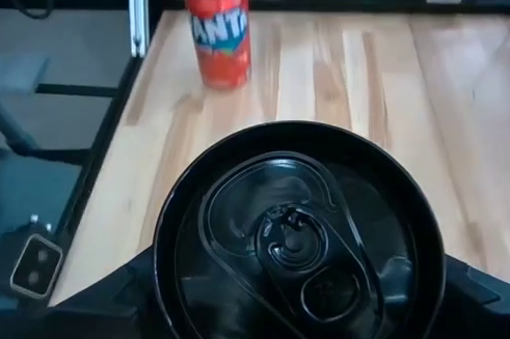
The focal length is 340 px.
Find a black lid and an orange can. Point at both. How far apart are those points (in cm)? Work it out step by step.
Black lid: pixel (287, 258), depth ≈ 7.5 cm
Orange can: pixel (219, 16), depth ≈ 33.8 cm
Gap across the image ≈ 19.1 cm
Depth gap = 33.8 − 7.5 = 26.3 cm
Straight-line distance = √(gap across the image² + depth gap²) = √(19.1² + 26.3²) = 32.5 cm
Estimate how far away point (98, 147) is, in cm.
37.9
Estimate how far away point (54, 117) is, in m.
0.411
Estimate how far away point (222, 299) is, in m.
0.075
